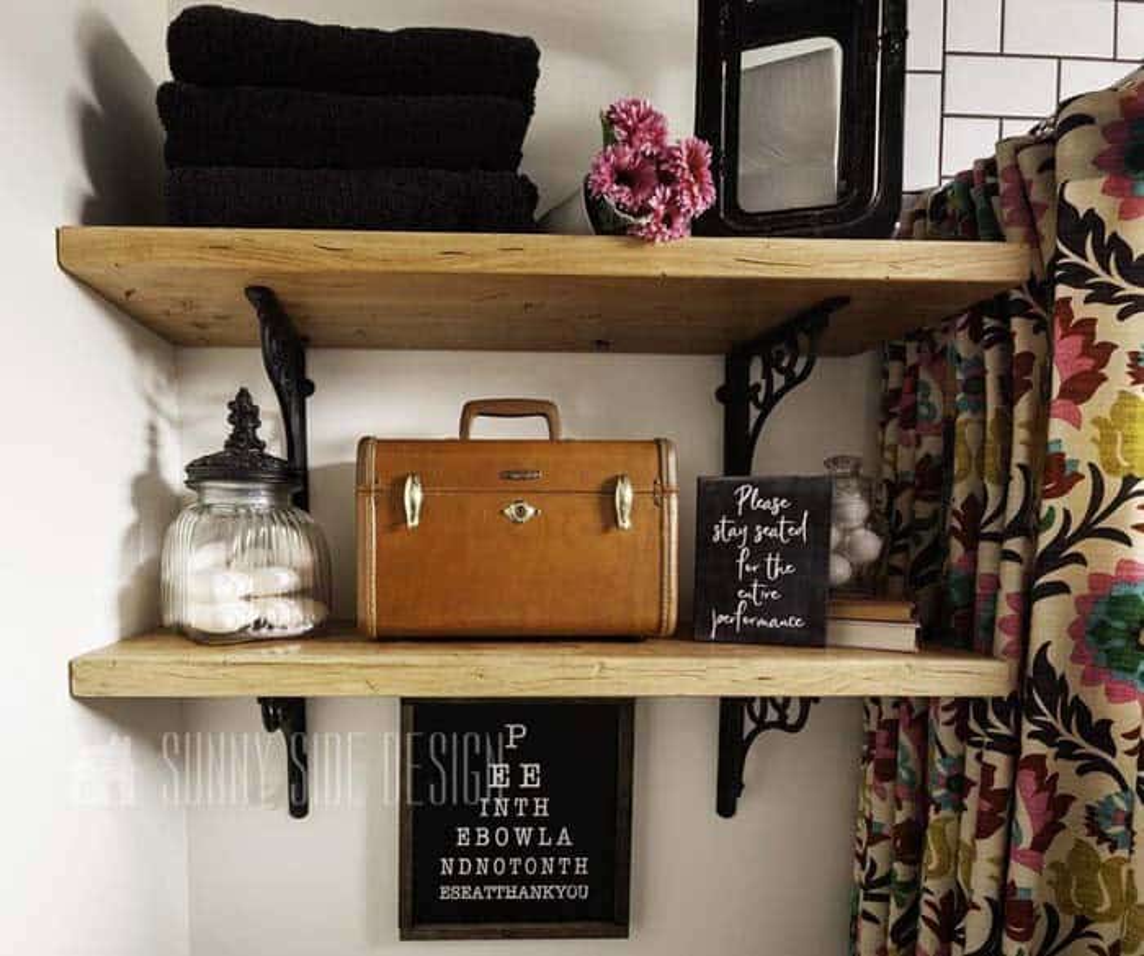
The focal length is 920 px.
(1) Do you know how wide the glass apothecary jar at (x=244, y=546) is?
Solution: 0.165 m
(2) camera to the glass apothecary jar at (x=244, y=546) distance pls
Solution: 0.936 m
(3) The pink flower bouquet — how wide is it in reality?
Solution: 0.124 m
